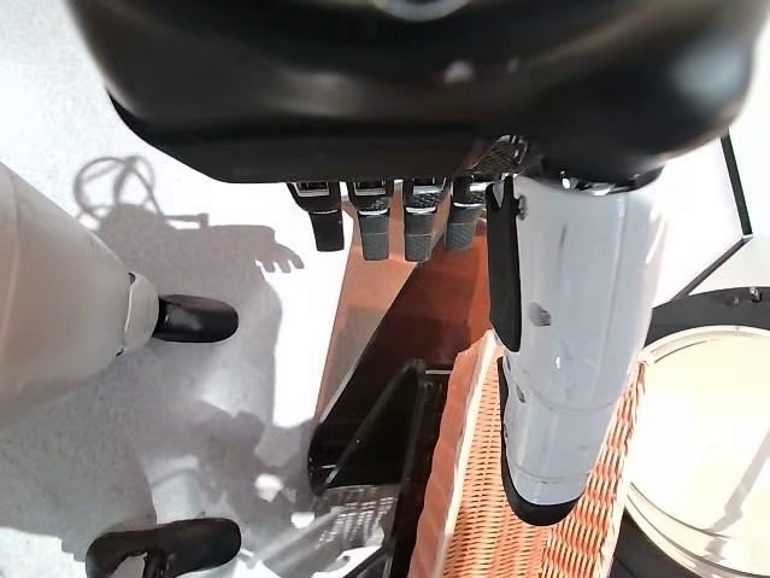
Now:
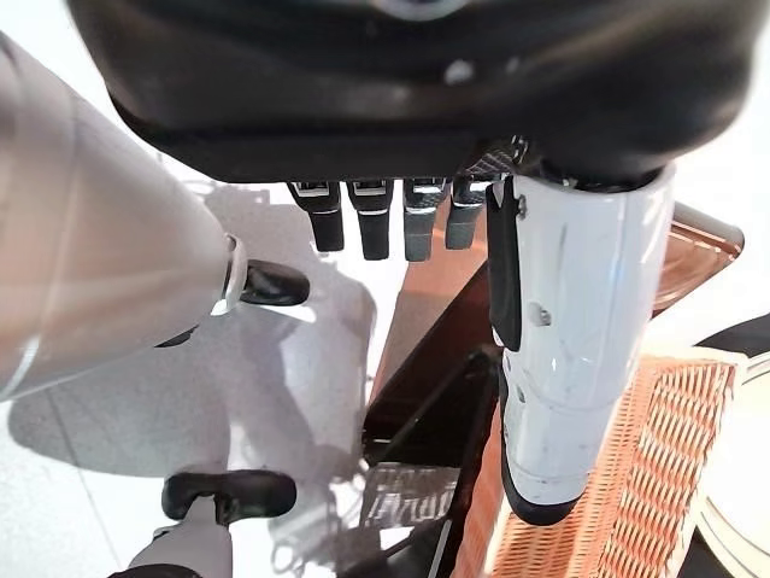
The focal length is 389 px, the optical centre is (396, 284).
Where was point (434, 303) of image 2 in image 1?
[369, 319]
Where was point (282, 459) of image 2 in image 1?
[222, 501]
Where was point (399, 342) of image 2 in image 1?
[338, 362]
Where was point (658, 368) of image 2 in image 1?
hidden
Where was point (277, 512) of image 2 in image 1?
[221, 560]
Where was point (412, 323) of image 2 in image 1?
[350, 342]
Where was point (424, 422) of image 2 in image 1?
[366, 445]
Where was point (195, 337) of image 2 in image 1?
[111, 384]
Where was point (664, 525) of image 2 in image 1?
[596, 514]
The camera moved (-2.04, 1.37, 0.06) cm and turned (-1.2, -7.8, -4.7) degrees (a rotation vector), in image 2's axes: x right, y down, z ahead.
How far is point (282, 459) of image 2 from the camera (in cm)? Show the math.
Same point in image 1: (222, 501)
Lens distortion: small
With the camera's turn undone = (222, 501) rotated by (1.2, 7.8, 4.7) degrees = (268, 468)
Shift in x = 268 - 282 = -14 px
Pixels from centre = 268 - 396 = -128 px
Depth = (focal length * move right - pixels from centre * move ahead) / shift = (389 * (-2.04) - (-128) * 0.06) / (-14) = (-793.56 - (-7.68)) / (-14) = -785.88 / (-14) = 56.1 cm
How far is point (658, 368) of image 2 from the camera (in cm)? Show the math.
Same point in image 1: hidden, so can't triangulate
Depth ≈ 40.0 cm
